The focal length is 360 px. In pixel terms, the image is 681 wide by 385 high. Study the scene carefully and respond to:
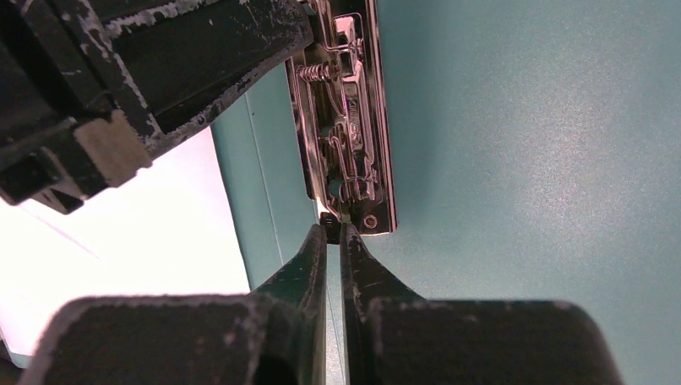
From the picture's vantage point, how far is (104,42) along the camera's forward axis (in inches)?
2.37

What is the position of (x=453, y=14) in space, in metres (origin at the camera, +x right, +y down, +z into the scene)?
(0.037, -0.058, 0.119)

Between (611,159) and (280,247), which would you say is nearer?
(611,159)

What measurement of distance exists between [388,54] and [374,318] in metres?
0.111

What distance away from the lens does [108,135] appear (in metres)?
0.060

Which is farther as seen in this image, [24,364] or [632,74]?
[24,364]

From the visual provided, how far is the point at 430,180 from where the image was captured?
13.8cm

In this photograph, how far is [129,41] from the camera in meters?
0.070

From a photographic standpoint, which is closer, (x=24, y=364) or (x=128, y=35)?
(x=128, y=35)

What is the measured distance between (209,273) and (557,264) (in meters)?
0.155

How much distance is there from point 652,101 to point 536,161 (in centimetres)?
3.7

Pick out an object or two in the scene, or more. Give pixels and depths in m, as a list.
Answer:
- metal clip (347,131): 0.132 m

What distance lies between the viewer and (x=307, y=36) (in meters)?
0.119

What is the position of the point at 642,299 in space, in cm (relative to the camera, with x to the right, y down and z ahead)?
(11.1, 3.9, 13.3)

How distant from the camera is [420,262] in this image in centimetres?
15.1

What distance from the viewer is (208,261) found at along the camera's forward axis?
0.180 meters

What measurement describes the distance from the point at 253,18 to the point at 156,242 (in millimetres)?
133

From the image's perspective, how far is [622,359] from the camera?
143 mm
